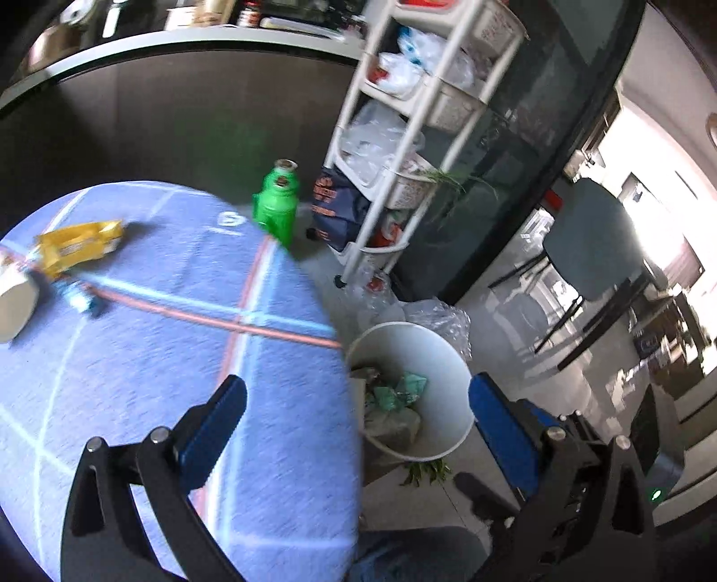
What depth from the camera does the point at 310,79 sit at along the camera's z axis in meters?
0.76

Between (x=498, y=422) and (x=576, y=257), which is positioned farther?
(x=576, y=257)

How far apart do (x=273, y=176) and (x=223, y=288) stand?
0.72 meters

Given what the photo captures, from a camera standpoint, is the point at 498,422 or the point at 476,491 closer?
the point at 498,422

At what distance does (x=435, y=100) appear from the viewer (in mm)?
520

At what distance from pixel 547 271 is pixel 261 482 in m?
2.55

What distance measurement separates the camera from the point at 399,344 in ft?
1.36

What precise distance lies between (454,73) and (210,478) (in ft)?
2.57

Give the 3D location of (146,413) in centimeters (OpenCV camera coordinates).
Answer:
(-14.6, 8.0, 13.4)

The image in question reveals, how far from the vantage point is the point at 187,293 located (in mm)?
202

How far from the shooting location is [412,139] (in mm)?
594

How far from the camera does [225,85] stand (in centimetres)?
62.9

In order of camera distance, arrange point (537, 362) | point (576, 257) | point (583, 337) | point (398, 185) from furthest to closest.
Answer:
point (583, 337), point (537, 362), point (576, 257), point (398, 185)

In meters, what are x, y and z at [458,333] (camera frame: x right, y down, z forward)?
(0.309, 0.111, 0.815)

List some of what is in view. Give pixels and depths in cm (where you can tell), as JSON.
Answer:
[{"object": "blue-covered table", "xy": [157, 358], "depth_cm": 16.0}, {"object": "yellow wrapper", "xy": [81, 244]}, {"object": "paper cup", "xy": [16, 305]}]

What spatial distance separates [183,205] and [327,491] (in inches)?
12.53

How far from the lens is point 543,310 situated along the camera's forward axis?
63.89 inches

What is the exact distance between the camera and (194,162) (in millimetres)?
795
